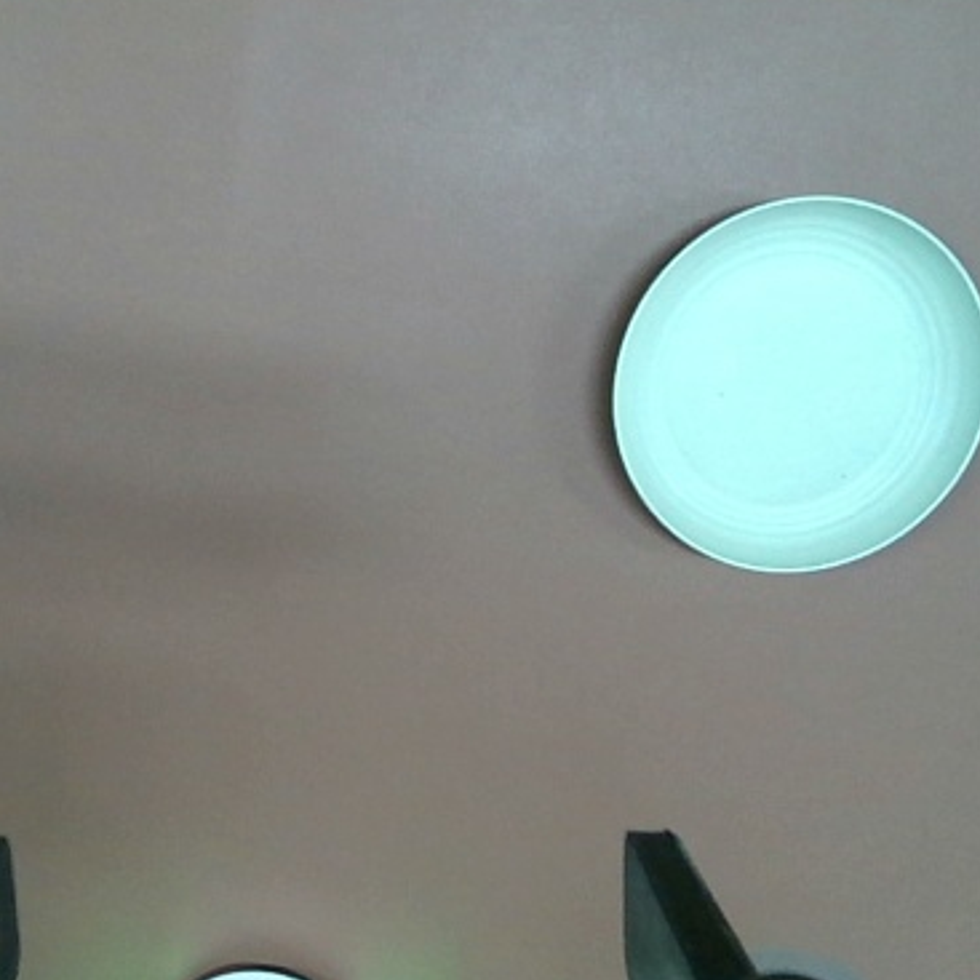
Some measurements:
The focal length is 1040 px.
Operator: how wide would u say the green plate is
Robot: about 23.0 centimeters
